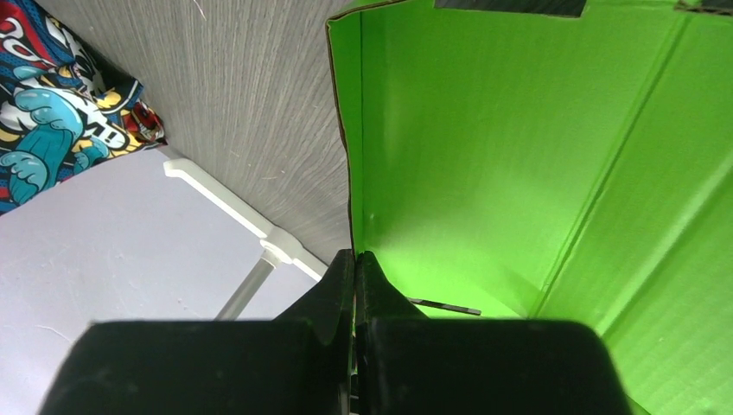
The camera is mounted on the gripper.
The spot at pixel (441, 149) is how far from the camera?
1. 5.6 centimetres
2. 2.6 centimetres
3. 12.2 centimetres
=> 3. 12.2 centimetres
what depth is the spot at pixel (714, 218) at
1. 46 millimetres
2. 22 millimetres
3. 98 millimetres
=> 3. 98 millimetres
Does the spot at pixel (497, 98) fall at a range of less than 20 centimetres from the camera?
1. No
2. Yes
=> 2. Yes
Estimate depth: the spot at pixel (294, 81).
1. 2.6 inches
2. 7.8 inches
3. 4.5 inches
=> 2. 7.8 inches
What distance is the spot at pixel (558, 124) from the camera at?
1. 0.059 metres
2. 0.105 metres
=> 2. 0.105 metres
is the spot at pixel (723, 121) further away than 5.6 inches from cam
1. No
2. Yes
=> 1. No
